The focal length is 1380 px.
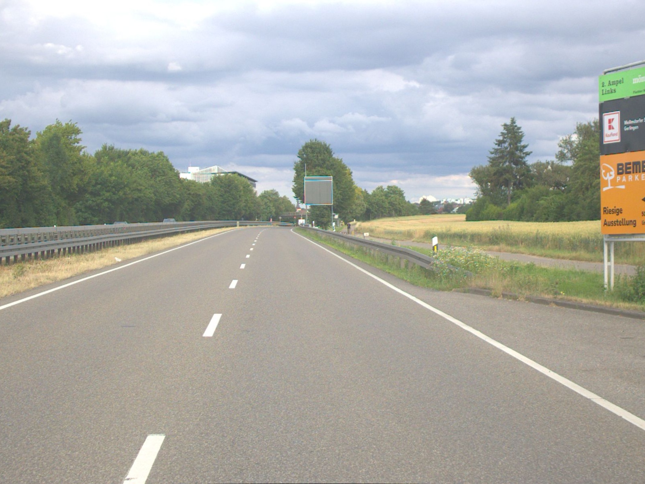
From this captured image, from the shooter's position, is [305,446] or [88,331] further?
[88,331]

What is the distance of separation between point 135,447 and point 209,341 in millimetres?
7810

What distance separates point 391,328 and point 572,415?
8575 millimetres

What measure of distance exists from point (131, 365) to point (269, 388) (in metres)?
2.48

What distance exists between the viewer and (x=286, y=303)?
2452 centimetres

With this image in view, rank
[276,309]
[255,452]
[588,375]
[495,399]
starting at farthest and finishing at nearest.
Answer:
[276,309] > [588,375] > [495,399] > [255,452]

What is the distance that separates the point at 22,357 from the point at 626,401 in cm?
658

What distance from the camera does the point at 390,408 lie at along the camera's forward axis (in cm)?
1123

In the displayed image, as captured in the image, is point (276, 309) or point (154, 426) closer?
point (154, 426)

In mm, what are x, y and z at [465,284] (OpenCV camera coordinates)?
(2939, 876, 28438)

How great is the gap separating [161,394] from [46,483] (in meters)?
3.98

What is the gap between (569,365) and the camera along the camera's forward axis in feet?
47.7

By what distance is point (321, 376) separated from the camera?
13483mm

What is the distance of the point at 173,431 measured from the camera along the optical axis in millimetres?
10132

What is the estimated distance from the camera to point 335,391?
12.3m

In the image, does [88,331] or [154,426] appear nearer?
[154,426]

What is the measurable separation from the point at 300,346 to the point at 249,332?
2.20m

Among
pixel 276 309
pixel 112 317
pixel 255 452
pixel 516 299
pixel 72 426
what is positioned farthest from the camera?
pixel 516 299

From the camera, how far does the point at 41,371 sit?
13609mm

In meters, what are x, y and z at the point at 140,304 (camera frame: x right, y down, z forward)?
(-3.14, 1.07, 23.83)

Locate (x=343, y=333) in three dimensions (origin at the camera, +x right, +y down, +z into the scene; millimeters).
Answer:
(275, 1209, 18428)

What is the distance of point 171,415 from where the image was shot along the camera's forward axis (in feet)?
35.7

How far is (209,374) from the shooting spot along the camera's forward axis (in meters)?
13.6
